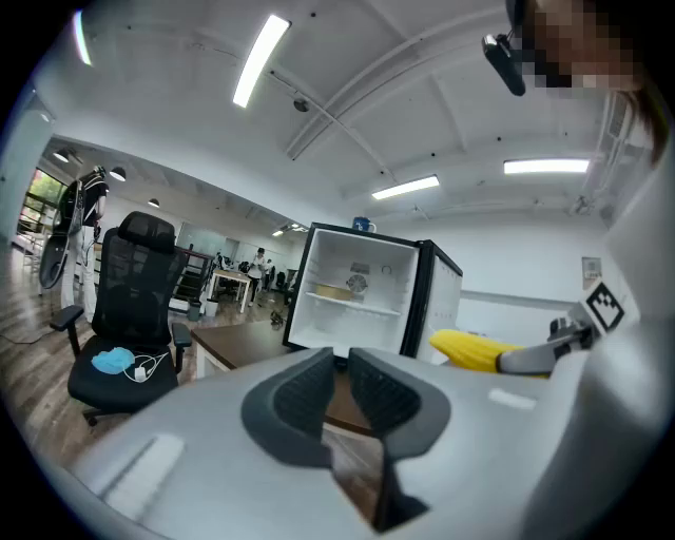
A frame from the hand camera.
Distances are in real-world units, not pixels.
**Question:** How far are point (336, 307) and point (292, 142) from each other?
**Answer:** ~3.03m

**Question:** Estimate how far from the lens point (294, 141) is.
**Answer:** ~2.31m

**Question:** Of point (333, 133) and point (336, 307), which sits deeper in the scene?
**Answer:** point (333, 133)

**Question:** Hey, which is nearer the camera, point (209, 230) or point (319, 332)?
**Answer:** point (319, 332)

